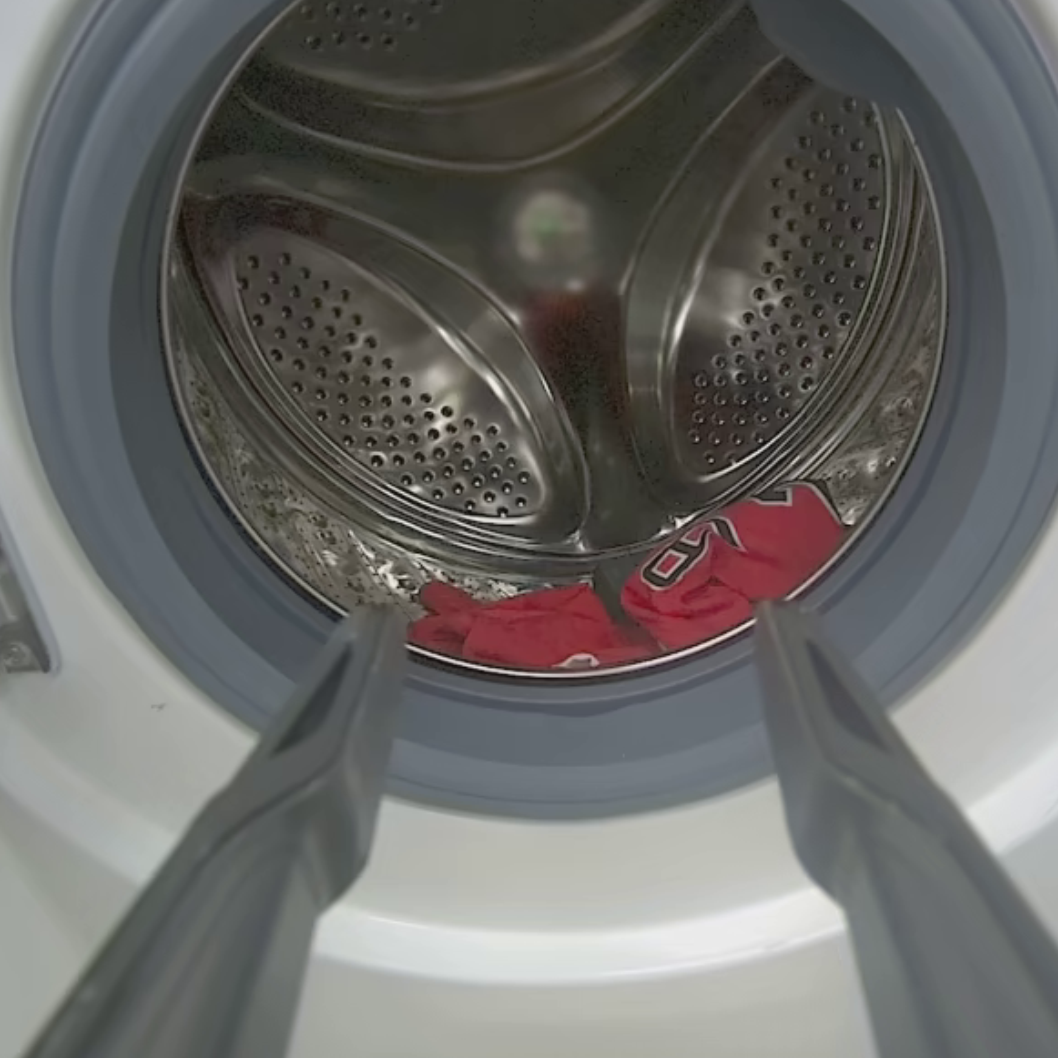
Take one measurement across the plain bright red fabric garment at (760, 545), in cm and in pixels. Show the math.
True size ≈ 12.5 cm
Edge pixels: (637, 623), (830, 502)
Size in pixels = √((830 − 637)² + (623 − 502)²) = 228 px
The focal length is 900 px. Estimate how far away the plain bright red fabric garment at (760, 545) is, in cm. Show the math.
Distance from the camera = focal length × true size / size in pixels = 900 × 12.5 / 228 = 49.3 cm
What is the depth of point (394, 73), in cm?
56.3
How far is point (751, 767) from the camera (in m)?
0.363
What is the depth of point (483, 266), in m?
0.629
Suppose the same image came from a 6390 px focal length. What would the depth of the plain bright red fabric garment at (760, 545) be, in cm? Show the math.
Distance from the camera = focal length × true size / size in pixels = 6390 × 12.5 / 228 = 350.3 cm
